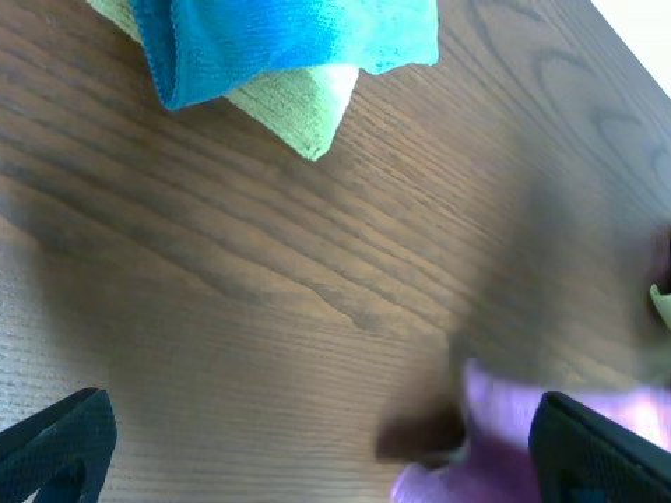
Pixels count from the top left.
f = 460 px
Looking through the wrist camera, do I go up or down to face the blue cloth at (217, 41) head-on? Up
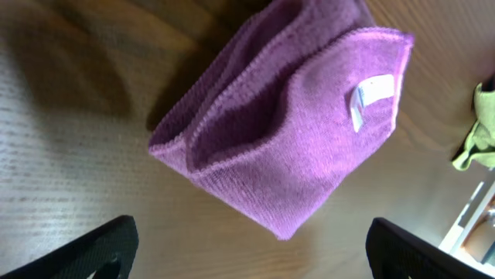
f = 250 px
Looking through the wrist camera, do I go up or down to face the lilac cloth at (257, 136) head-on? Up
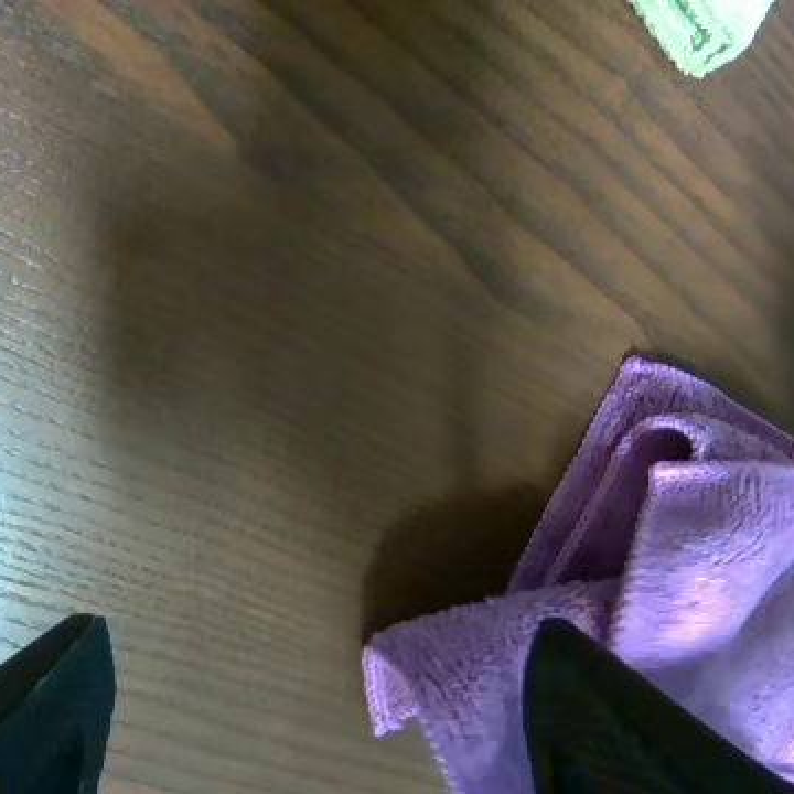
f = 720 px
Looking through the wrist camera, do I go up or down to face the green cloth at (706, 43) head-on? Up
